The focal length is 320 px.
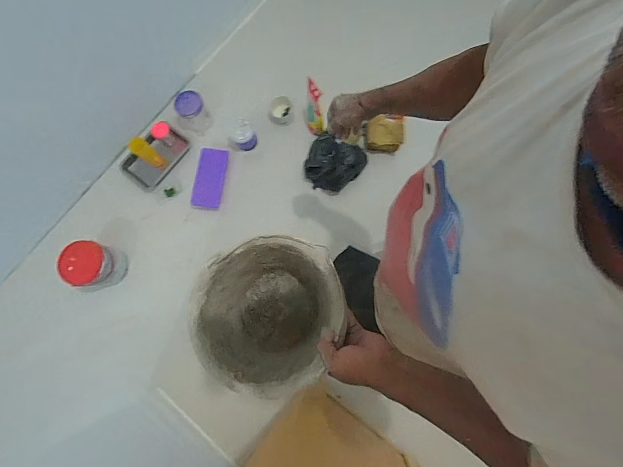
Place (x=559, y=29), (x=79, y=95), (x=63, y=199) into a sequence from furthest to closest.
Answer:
1. (x=63, y=199)
2. (x=79, y=95)
3. (x=559, y=29)

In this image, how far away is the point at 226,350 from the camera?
0.56 m

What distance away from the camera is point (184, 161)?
5.006ft

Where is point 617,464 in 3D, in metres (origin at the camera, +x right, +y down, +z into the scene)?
(0.154, 0.116, 0.161)

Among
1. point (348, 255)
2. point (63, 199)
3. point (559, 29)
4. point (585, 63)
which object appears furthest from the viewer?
point (63, 199)

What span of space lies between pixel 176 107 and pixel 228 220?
1.825ft

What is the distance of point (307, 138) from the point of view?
5.151ft

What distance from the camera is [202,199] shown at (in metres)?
1.47

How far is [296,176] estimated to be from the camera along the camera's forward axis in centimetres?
163.3

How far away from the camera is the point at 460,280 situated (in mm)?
251

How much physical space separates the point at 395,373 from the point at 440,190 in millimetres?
272

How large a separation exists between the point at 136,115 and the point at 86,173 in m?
0.41

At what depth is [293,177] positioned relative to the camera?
162.4 cm

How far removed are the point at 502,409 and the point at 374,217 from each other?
1215 mm

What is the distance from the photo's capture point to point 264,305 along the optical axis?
66.1 centimetres

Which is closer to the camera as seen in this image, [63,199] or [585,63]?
[585,63]

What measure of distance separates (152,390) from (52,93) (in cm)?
135.5

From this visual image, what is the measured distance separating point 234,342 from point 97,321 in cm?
135.0

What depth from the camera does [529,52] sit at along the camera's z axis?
23.2cm

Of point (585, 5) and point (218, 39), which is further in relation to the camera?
point (218, 39)

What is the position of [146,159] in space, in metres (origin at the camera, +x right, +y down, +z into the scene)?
(-0.761, -0.339, 1.475)

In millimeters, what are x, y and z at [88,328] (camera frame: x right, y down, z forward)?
(-1083, 462, 1553)

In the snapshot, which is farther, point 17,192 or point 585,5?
point 17,192
